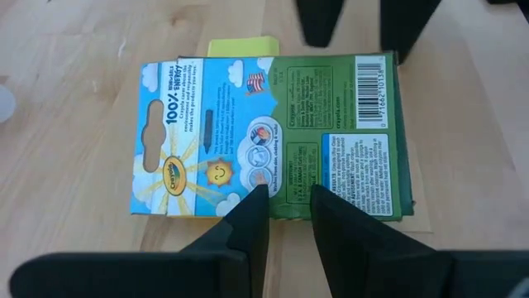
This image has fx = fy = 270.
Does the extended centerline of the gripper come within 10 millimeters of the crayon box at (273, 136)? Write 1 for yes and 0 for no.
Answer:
0
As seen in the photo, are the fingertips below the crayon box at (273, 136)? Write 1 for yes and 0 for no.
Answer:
1.
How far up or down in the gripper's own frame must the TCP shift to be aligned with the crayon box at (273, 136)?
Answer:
The gripper should go 23 millimeters up.
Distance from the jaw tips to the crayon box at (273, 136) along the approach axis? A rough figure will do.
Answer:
Roughly 1 centimeter.
